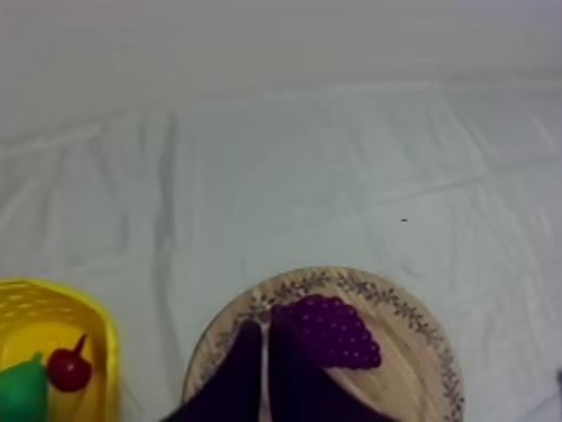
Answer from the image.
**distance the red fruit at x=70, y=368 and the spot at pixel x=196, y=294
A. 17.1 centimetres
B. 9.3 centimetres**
A.

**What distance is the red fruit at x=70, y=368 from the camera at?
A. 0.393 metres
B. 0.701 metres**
A.

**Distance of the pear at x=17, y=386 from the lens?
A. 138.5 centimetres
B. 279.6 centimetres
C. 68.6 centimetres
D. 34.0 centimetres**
D.

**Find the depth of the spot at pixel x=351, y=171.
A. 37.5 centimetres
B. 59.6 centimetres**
B.

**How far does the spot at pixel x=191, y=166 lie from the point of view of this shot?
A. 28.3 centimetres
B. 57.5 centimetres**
B.

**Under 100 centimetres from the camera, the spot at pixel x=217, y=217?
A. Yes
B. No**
A.

